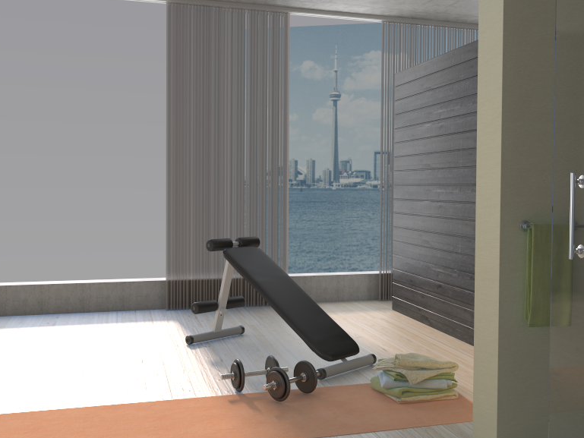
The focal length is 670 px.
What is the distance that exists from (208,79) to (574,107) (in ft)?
13.9

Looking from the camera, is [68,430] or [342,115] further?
[342,115]

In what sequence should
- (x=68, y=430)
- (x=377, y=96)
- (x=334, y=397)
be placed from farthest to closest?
1. (x=377, y=96)
2. (x=334, y=397)
3. (x=68, y=430)

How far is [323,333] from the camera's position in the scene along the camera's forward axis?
4147 mm

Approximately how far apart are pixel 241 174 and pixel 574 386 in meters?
4.25

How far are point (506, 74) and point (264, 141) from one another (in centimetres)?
369

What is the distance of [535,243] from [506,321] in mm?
347

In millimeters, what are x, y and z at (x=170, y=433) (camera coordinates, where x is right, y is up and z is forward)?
(-540, -958, 3056)

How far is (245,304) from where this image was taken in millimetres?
6245

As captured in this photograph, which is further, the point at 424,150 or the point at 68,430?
the point at 424,150

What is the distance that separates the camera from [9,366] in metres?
4.23

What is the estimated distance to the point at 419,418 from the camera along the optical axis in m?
3.22

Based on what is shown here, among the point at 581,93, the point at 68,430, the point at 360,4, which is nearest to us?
the point at 581,93

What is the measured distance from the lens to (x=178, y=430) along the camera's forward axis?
10.2 ft

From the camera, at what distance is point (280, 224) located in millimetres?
6292

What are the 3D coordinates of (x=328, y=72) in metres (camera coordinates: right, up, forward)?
(1.95, 7.84, 35.82)

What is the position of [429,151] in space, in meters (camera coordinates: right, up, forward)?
(1.10, 0.54, 5.34)

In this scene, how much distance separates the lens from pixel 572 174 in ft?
7.37

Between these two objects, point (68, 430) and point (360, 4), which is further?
point (360, 4)

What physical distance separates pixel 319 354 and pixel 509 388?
55.4 inches

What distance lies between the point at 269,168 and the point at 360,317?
5.35ft

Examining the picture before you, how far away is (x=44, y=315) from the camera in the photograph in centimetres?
587

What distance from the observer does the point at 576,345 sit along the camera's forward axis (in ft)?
7.58
